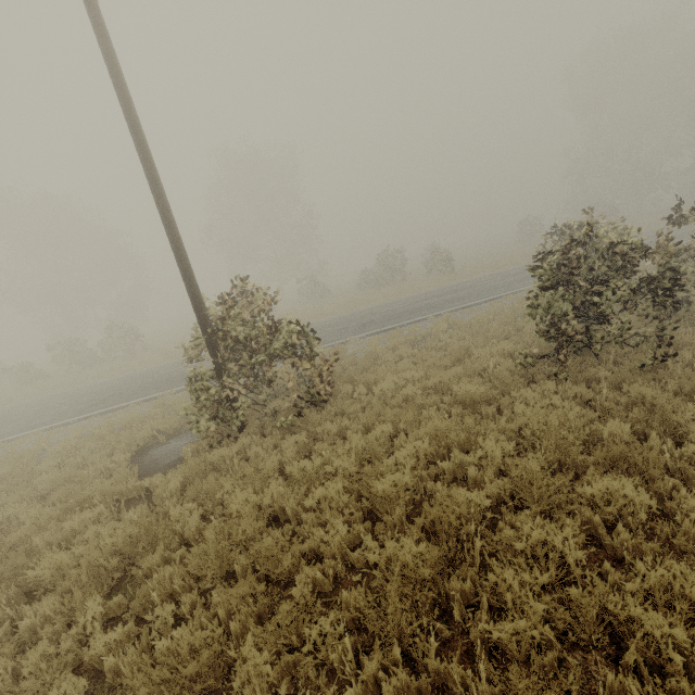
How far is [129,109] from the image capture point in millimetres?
6562

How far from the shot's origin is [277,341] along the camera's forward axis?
7996 millimetres

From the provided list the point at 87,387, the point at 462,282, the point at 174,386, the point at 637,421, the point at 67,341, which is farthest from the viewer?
the point at 67,341

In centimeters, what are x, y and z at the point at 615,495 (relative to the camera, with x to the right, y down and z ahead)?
(312, 173, 405)

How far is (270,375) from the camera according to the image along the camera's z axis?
8.27 m

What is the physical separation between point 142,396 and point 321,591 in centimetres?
1250

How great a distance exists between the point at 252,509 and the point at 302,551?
1089mm

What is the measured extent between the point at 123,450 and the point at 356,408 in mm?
6402

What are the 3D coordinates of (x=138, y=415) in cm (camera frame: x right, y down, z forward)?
(-671, 218, 1115)

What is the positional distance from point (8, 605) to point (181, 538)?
2.38 meters

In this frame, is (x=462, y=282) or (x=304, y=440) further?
(x=462, y=282)

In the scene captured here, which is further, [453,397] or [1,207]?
[1,207]

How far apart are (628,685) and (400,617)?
1750 mm

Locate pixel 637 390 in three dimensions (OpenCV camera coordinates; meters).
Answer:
(4.81, 0.71, 5.76)

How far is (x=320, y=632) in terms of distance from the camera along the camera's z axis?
339 cm

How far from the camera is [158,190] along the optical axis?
274 inches

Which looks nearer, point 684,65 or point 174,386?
point 174,386

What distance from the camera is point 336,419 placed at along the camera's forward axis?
25.9 ft

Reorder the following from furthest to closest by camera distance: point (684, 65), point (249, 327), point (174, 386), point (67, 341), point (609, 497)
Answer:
point (684, 65) → point (67, 341) → point (174, 386) → point (249, 327) → point (609, 497)

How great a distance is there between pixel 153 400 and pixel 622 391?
14440 millimetres

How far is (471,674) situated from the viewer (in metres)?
2.92

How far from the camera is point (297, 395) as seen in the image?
826 centimetres

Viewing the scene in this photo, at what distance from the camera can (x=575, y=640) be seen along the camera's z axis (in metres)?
2.88
